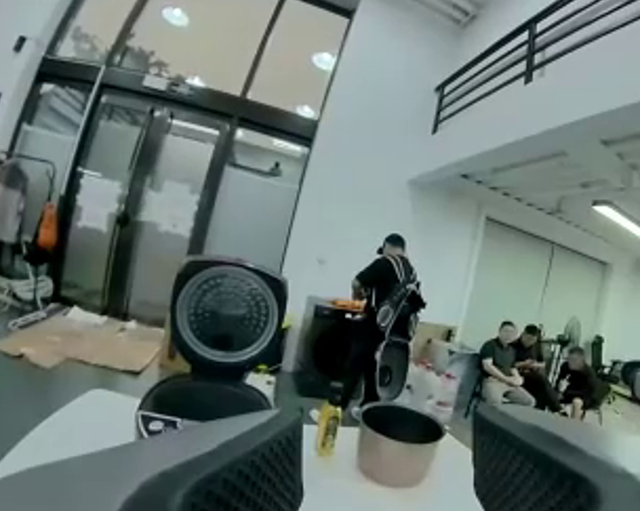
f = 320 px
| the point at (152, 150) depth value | 130.1 in |
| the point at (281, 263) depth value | 141.1 in |
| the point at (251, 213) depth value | 140.0 in |
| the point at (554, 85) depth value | 60.6 in |
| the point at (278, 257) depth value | 142.7 in |
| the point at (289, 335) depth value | 129.9 in |
